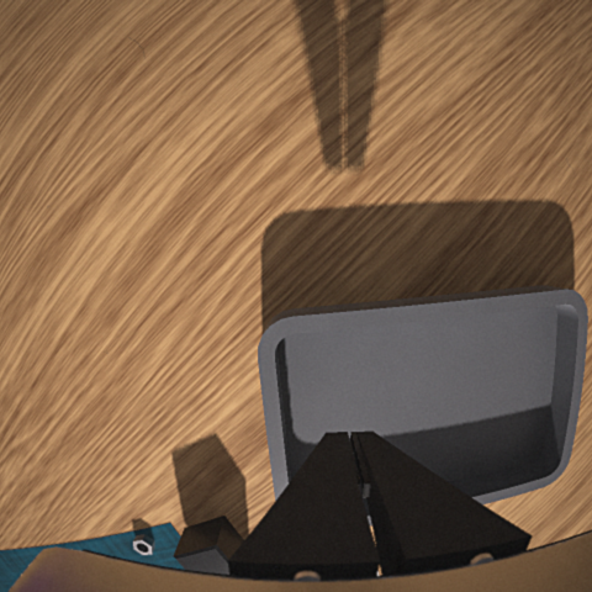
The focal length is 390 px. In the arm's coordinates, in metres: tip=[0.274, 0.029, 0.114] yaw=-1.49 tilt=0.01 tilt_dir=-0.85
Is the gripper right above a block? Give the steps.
Block: pixel (207, 545)
Spot straight below the gripper: (336, 391)
Offset right in the image ~ -0.067 m
Offset up in the image ~ -0.085 m
Image right, in the arm's axes = (cos(yaw), sin(yaw)) = (cos(-1.49), sin(-1.49)) = (0.081, -0.997)
Image up, in the arm's axes = (-sin(yaw), cos(yaw)) = (0.997, 0.081)
Move = offset right * image right + offset up * image up = -0.067 * (0.081, -0.997) + (-0.085) * (0.997, 0.081) = (-0.090, 0.060) m
New position = tip + move = (0.274, 0.029) + (-0.090, 0.060) = (0.184, 0.089) m
Distance to move = sqrt((-0.090)**2 + 0.060**2) = 0.108 m
Lined up (within 0.02 m)? 0.108 >= 0.02, so no
